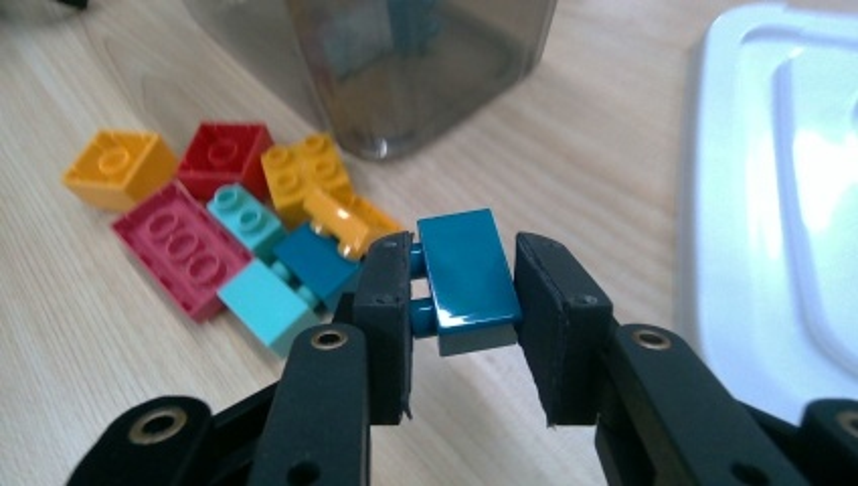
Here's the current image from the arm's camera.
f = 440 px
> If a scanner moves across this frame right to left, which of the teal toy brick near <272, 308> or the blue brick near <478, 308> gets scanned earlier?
The blue brick
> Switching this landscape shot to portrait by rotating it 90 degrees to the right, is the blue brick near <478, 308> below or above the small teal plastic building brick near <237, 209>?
Below
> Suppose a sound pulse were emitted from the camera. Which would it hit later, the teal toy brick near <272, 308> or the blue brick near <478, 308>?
The teal toy brick
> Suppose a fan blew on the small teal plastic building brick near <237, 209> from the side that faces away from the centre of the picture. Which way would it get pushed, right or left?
Right
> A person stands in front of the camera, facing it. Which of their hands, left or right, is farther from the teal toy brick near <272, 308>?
Left
